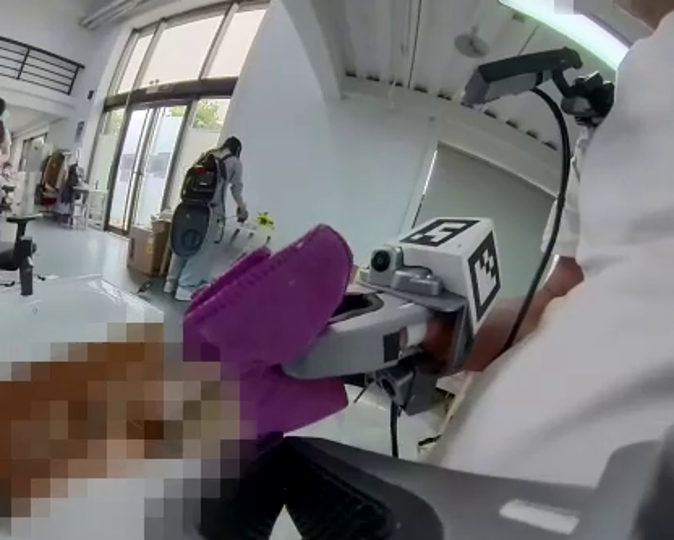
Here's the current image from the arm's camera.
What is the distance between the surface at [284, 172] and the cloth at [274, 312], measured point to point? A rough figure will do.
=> 10 feet.
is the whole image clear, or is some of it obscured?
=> the lower left is heavily pixelated
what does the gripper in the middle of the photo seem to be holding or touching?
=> a purple, fabric-like item
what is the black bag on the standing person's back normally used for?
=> carrying personal belongings
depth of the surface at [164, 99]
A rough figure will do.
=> 10 feet.
